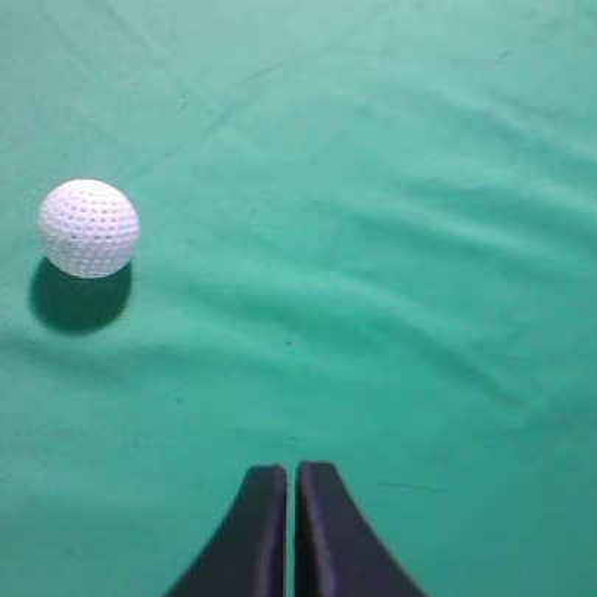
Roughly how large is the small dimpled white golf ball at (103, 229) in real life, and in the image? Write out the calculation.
Real span ≈ 3.8 cm
Endpoints: (40, 229), (139, 229)
Apparent span = 139 - 40 = 99 px
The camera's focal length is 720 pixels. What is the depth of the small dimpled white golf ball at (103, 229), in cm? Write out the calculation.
Depth = focal length * real span / apparent span = 720 * 3.8 / 99 = 27.6 cm
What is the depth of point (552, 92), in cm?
38.2
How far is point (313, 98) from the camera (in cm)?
36.3
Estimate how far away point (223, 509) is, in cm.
28.8
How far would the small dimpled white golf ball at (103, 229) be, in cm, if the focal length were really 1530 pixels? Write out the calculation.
Depth = focal length * real span / apparent span = 1530 * 3.8 / 99 = 58.7 cm
